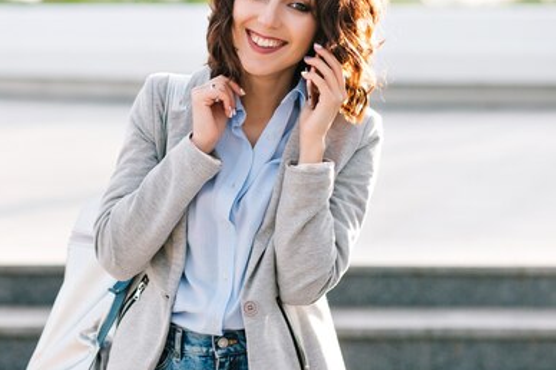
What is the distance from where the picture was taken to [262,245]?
2.81 m

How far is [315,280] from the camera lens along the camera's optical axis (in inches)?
109

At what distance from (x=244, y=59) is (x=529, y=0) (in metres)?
10.0

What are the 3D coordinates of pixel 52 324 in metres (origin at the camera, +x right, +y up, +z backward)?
(-0.52, -0.32, -3.07)

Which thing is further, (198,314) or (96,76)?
(96,76)

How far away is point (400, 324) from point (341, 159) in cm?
224

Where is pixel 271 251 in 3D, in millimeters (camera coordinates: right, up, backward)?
(-13, -138, -2804)

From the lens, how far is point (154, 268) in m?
2.85

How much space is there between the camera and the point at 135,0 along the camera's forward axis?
12258 millimetres

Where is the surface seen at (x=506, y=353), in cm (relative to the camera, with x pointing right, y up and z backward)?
(85, -63, -508)

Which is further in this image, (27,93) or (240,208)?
(27,93)

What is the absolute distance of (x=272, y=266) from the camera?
9.21 feet

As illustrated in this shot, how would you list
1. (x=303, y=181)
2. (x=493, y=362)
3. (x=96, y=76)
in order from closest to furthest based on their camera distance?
(x=303, y=181)
(x=493, y=362)
(x=96, y=76)

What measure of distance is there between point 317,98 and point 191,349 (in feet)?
1.92

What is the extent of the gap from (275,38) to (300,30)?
53 millimetres

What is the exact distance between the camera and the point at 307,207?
2.75 meters

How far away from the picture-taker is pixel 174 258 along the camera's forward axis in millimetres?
2820

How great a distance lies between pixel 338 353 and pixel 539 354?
88.7 inches

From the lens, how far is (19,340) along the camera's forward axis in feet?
16.4

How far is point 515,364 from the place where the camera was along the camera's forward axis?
16.7 feet

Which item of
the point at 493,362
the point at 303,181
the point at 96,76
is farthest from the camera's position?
the point at 96,76

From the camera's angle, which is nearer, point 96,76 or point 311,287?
point 311,287

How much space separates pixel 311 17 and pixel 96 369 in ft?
3.02
